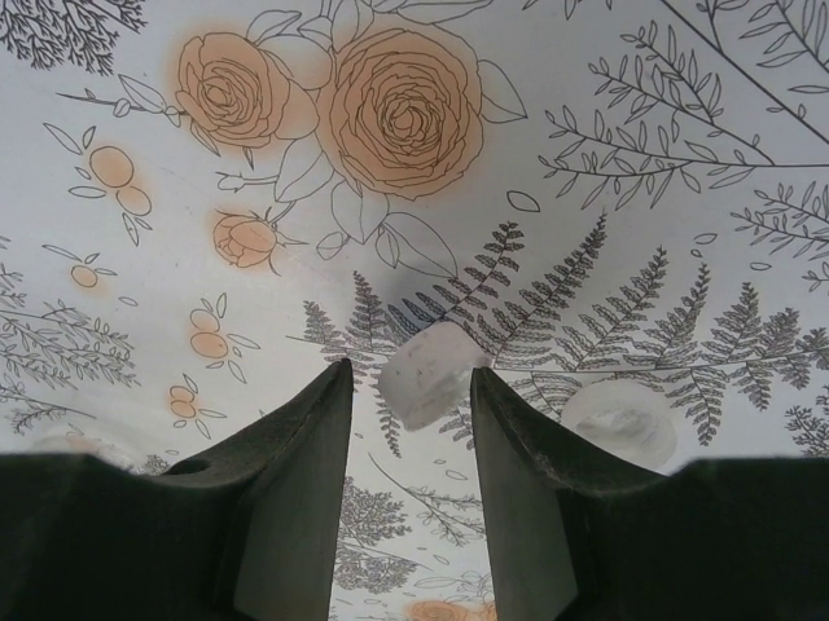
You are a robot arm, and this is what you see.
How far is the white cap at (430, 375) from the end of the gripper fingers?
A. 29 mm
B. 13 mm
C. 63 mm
B
